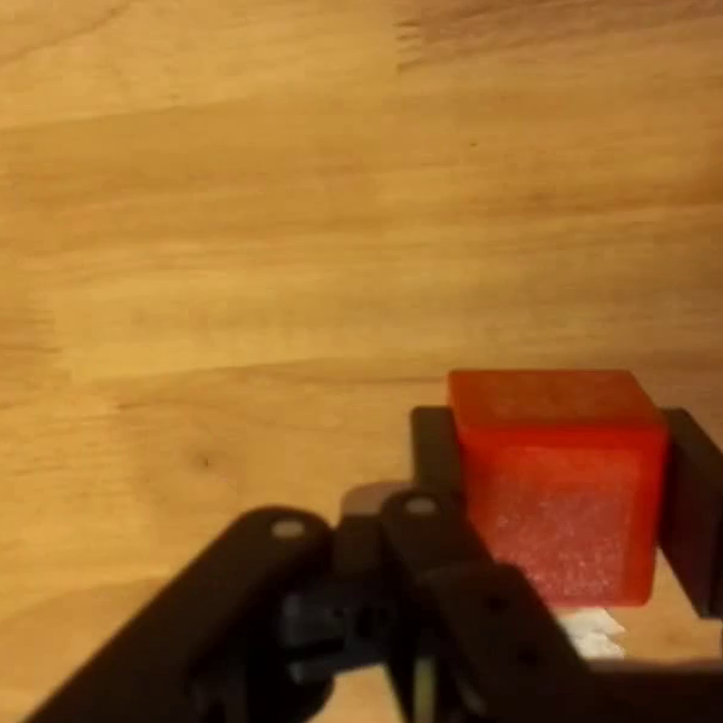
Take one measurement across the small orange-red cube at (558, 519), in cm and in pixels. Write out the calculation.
True span ≈ 4.4 cm
Opposite edges: (558, 371), (558, 605)
Span in the image = 605 - 371 = 234 px
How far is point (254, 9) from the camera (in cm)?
22.3
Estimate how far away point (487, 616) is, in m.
0.094
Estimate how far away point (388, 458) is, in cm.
28.0
